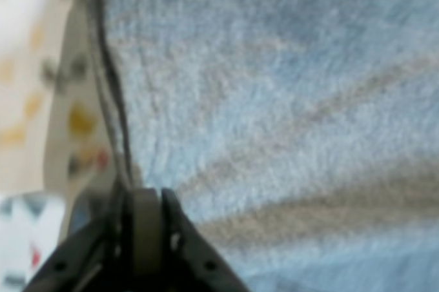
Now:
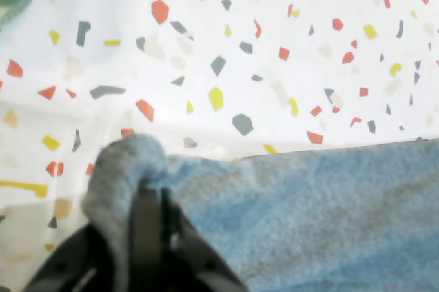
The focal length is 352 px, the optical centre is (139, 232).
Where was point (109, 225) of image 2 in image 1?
moved
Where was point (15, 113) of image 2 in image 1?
out of view
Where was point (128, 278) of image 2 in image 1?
moved
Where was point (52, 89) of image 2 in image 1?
out of view
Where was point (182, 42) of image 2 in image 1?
out of view
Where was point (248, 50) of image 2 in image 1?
out of view
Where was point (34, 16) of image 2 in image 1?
out of view
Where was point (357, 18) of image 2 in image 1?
out of view
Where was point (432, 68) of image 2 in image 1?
out of view
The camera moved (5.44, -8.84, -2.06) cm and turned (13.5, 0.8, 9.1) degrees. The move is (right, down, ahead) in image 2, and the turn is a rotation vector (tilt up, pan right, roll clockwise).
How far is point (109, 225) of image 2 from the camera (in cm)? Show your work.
Same point in image 1: it moved, so can't triangulate
Estimated depth ≈ 10.2 cm
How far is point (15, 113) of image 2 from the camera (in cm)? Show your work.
Same point in image 1: out of view, so can't triangulate
Estimated depth ≈ 18.8 cm
